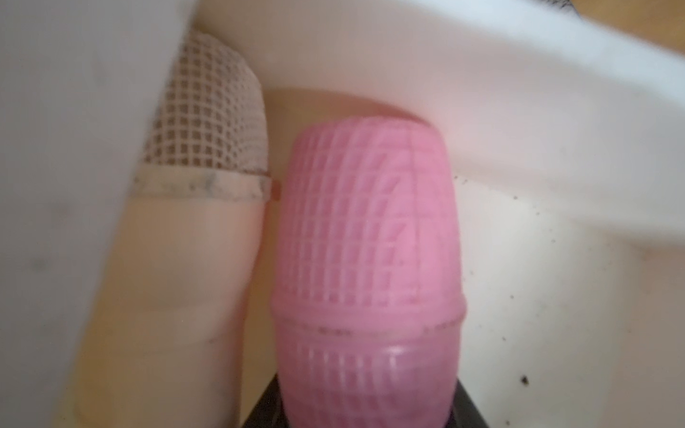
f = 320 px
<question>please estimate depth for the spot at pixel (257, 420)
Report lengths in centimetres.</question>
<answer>7.4 centimetres</answer>
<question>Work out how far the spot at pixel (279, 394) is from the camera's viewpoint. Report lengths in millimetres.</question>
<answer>82 millimetres</answer>
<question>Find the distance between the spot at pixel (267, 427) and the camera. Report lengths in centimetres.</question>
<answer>7.2 centimetres</answer>
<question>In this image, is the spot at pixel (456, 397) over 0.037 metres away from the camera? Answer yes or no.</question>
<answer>yes</answer>
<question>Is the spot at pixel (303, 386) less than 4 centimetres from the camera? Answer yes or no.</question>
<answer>no</answer>
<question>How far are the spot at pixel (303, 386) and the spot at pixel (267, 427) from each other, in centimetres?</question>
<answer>1.4 centimetres</answer>
